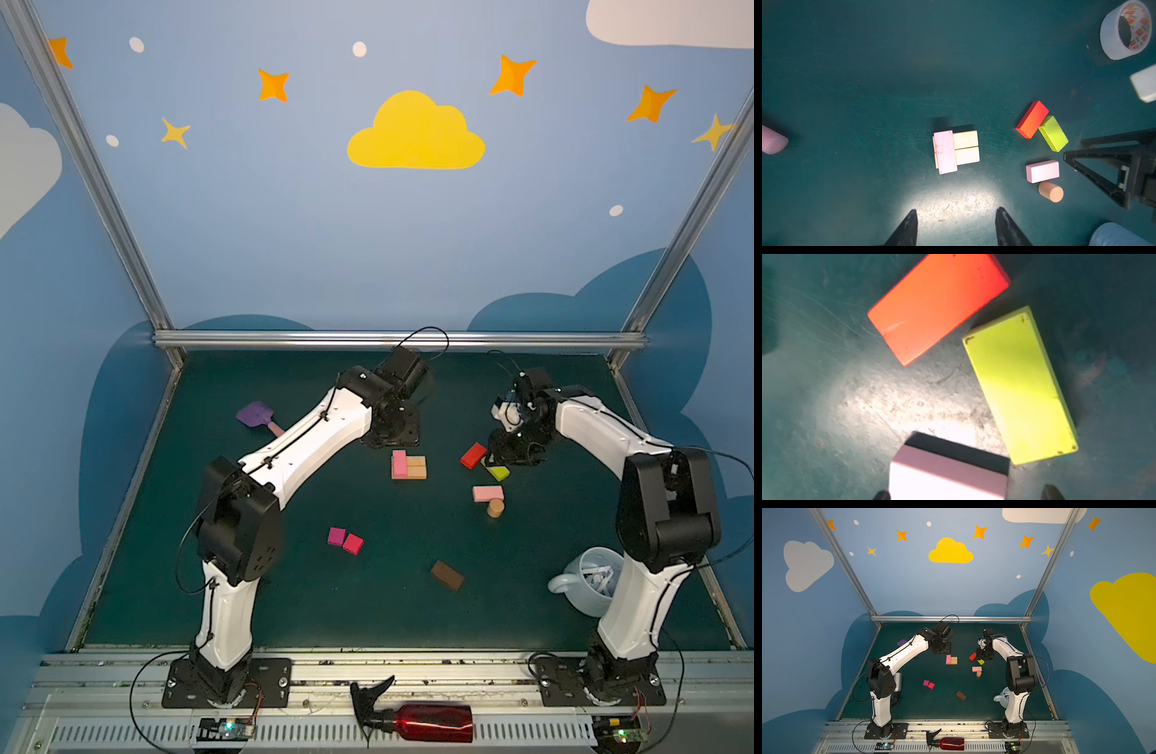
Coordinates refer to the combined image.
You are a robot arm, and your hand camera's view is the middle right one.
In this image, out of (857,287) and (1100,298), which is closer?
(1100,298)

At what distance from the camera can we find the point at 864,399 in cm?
16.6

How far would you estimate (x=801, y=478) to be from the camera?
202 mm

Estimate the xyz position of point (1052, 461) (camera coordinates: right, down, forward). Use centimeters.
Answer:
(4.6, 3.8, 14.9)

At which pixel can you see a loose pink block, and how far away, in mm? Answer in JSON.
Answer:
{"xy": [947, 494], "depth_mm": 154}

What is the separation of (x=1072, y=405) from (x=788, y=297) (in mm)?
156

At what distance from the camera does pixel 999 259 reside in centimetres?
12.1

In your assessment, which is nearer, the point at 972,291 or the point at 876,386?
the point at 972,291

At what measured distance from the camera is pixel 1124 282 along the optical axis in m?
0.112

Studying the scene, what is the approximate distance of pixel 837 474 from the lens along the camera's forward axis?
0.192 metres

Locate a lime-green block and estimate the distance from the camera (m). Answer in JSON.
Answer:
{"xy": [1021, 388], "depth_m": 0.124}

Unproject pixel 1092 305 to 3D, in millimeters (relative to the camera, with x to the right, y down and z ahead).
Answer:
(55, -28, 118)

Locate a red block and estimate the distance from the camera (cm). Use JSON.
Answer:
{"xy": [939, 292], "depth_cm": 11.8}

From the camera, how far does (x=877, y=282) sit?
5.49 inches

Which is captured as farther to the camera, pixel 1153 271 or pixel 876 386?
pixel 876 386

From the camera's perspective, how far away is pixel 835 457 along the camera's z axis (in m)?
0.188

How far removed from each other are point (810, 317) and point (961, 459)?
109 mm

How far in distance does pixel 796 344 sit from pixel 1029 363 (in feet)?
0.427

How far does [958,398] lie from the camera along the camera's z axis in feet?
0.494
